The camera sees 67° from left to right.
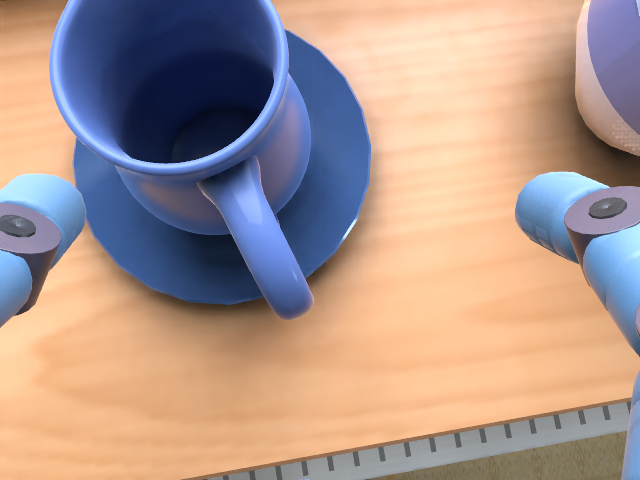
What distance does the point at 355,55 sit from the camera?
0.24 m

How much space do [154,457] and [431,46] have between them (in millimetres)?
231

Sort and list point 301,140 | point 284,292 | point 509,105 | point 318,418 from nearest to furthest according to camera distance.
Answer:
point 284,292 < point 301,140 < point 318,418 < point 509,105

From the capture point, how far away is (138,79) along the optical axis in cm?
18.0

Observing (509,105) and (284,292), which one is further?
(509,105)

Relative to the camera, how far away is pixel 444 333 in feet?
0.73

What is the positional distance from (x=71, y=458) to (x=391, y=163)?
0.640 ft

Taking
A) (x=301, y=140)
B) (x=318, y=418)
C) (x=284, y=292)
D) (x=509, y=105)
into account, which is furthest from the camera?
(x=509, y=105)

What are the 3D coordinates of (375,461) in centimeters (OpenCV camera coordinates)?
(4.3, 17.0, 37.2)

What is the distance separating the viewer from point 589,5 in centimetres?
19.2

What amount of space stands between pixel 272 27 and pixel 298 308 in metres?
0.08

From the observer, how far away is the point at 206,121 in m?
0.22

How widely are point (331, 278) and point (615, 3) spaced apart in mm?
151

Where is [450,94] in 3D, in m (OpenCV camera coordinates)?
(0.064, -0.071, 0.237)

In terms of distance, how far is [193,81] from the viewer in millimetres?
205

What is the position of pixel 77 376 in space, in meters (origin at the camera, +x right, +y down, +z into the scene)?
(-0.108, 0.061, 0.216)

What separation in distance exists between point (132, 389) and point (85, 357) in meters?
0.03

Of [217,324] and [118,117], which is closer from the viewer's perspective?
[118,117]

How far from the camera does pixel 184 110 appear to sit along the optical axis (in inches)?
8.42

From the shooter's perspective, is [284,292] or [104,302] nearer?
[284,292]

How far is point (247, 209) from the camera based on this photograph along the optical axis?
130 millimetres

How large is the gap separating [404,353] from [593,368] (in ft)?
0.29

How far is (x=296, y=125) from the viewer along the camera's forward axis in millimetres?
163
